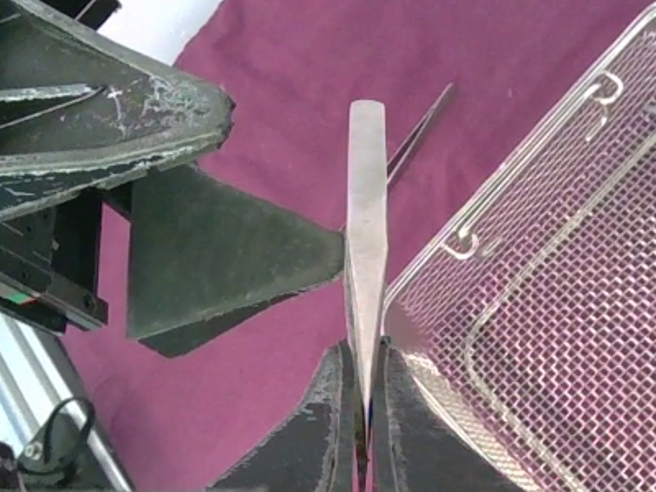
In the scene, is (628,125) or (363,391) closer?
(363,391)

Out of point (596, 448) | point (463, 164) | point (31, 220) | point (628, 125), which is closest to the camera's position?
point (31, 220)

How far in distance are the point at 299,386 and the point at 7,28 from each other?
1.069 feet

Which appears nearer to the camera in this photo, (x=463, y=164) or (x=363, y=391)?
(x=363, y=391)

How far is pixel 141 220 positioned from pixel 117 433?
0.346 metres

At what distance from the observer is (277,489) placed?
0.077m

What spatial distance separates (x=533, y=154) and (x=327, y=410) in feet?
0.977

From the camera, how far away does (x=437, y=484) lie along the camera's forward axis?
0.253 feet

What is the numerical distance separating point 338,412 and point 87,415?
50.5 cm

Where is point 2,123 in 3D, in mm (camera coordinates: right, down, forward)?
(-78, -29, 175)

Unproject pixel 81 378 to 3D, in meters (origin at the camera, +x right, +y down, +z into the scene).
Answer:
(-0.202, 0.109, 0.588)

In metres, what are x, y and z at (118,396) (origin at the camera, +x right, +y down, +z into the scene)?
(-0.163, 0.118, 0.558)

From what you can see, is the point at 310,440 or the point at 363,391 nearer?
the point at 310,440

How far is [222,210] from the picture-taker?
0.237m

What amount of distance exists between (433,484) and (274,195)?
1.559 ft

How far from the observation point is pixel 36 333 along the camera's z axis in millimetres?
635

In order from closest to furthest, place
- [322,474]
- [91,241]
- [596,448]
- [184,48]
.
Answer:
[322,474]
[91,241]
[596,448]
[184,48]

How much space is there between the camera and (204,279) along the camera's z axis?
22.8 centimetres

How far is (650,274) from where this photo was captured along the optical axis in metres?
0.382

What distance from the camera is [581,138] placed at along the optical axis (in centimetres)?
38.8

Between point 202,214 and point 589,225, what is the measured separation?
25.9 centimetres

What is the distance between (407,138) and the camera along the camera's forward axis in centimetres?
49.7

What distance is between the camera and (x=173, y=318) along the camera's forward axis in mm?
227
